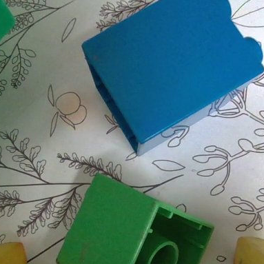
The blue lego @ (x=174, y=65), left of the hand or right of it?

Right, as far as I can tell.

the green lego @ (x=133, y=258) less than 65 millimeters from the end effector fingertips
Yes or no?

yes

